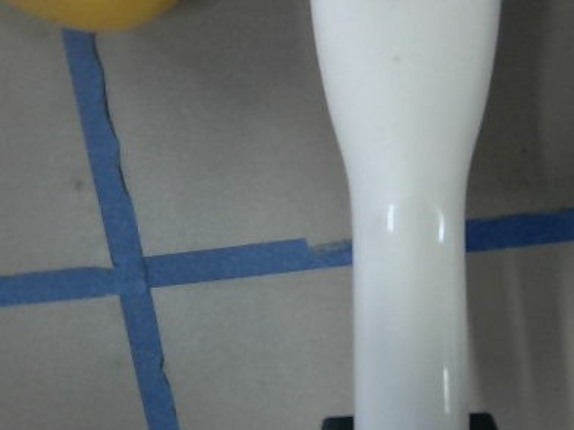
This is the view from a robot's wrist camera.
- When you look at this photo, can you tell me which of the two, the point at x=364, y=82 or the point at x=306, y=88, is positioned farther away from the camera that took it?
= point at x=306, y=88
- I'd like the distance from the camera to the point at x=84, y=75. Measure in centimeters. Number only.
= 19.8
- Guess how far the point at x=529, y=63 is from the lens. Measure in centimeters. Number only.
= 18.0
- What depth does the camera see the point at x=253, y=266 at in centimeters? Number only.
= 20.5
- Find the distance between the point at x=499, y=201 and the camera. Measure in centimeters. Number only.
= 19.0
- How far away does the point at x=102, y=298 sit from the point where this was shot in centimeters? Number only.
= 21.5
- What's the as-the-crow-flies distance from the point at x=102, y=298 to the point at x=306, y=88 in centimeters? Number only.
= 9.0
